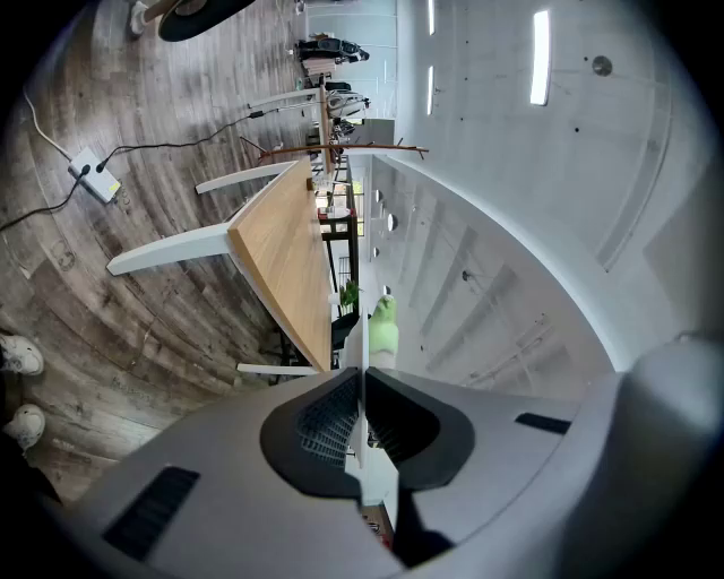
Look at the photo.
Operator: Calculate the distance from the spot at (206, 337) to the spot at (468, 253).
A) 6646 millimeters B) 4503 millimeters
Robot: B
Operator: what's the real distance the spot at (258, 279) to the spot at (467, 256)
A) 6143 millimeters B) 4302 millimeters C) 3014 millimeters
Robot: B
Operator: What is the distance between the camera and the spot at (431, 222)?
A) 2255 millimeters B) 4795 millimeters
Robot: B
